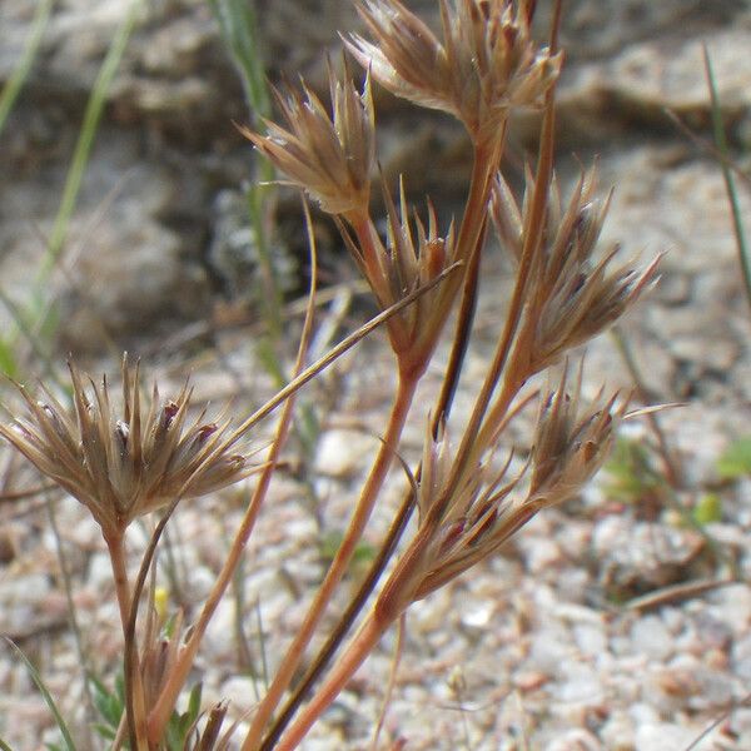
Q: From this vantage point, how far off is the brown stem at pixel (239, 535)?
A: about 114 mm
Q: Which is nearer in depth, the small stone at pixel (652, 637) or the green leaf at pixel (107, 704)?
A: the green leaf
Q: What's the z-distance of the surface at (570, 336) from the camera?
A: about 104 mm
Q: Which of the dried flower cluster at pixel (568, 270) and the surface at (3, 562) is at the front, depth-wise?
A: the dried flower cluster at pixel (568, 270)
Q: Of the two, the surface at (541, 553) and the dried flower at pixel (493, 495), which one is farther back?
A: the surface at (541, 553)
